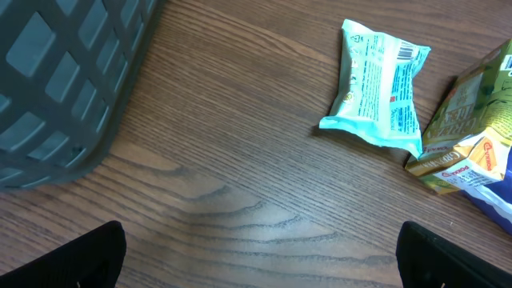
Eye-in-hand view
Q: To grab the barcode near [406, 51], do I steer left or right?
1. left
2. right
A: 2.
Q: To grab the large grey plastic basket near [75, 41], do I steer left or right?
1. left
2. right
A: 1.
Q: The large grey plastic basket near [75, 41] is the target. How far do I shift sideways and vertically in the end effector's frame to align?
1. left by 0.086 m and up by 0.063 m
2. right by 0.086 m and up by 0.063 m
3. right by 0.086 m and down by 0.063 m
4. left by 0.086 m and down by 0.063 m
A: 1.
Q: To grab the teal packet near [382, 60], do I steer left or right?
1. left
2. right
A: 2.
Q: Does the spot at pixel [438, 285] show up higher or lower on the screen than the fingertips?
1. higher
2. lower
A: 2.
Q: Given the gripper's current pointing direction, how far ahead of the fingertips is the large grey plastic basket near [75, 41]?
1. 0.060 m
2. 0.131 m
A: 1.
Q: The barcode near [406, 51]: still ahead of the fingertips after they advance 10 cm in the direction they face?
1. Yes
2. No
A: 1.
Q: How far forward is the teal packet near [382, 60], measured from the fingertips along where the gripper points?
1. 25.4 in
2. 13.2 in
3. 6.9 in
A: 3.
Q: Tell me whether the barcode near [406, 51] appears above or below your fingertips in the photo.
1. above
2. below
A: 1.
